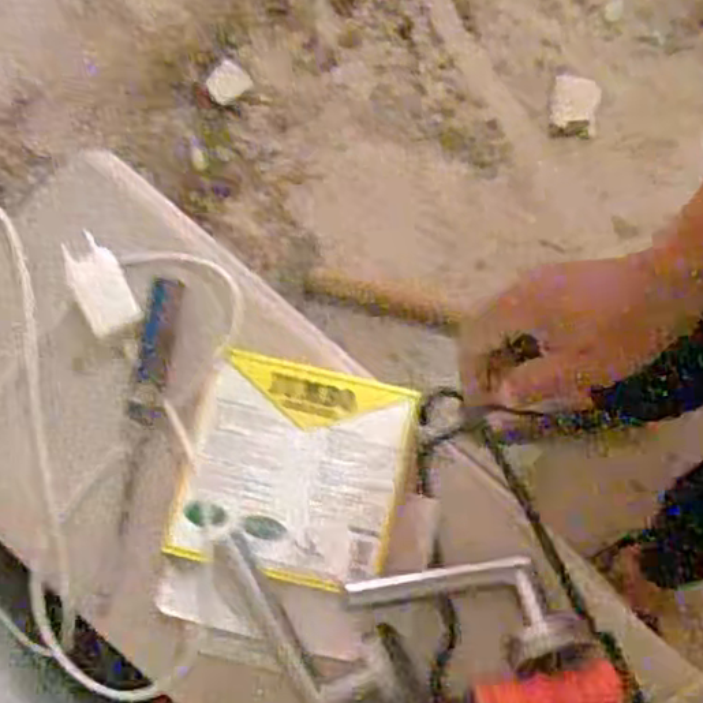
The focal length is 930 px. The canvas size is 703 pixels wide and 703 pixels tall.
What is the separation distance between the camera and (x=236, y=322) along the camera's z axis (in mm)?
600

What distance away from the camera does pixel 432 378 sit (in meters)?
1.132

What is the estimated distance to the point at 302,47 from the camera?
1253 millimetres

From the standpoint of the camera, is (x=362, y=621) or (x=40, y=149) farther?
(x=40, y=149)

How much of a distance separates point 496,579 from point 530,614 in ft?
0.100

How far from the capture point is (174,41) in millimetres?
1228

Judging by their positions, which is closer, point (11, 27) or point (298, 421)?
point (298, 421)

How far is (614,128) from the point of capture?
3.907ft

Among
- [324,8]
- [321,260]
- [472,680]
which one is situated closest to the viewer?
[472,680]

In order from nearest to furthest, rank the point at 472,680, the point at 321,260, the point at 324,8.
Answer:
the point at 472,680, the point at 321,260, the point at 324,8

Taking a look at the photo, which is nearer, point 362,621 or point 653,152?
point 362,621

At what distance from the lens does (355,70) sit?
1.243 m

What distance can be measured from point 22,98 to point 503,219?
626 mm

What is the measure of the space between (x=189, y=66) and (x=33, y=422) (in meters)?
0.757

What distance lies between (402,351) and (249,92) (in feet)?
1.306

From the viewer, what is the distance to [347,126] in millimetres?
1227

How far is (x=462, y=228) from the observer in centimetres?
116.4

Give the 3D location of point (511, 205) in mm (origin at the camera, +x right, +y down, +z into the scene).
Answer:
(201, -180, 1180)

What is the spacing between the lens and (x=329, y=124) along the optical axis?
1230mm

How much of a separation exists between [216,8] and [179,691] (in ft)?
3.130

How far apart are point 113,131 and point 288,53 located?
247 millimetres

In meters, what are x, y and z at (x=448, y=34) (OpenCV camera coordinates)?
(0.128, -0.410, 1.255)

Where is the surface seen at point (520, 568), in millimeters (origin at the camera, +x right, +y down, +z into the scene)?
(105, 134, 558)
